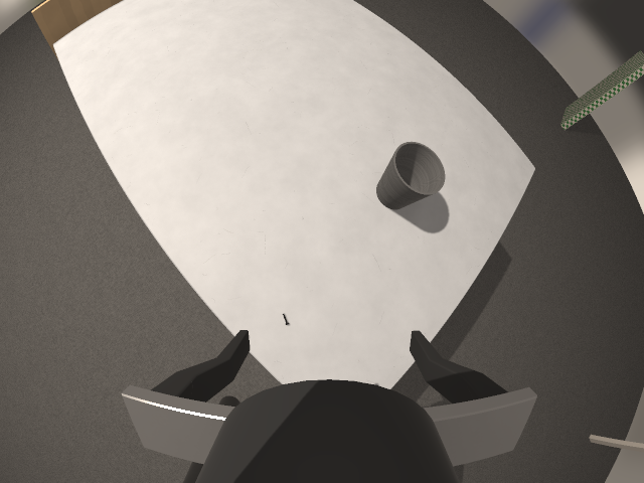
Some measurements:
Point (357,259) and point (235,36): which of them is farther from the lens?

Point (235,36).

How far is the cup at (414,172) located from point (235,36)?

0.498 meters.

depth of point (250,172)

0.438 meters.

Give me the range from the camera to the cup at (414,172).

0.450 meters.

how far between point (311,165) and point (250,172)

0.102 meters.

Which is the far one, point (254,126) or point (167,289)?

Point (167,289).

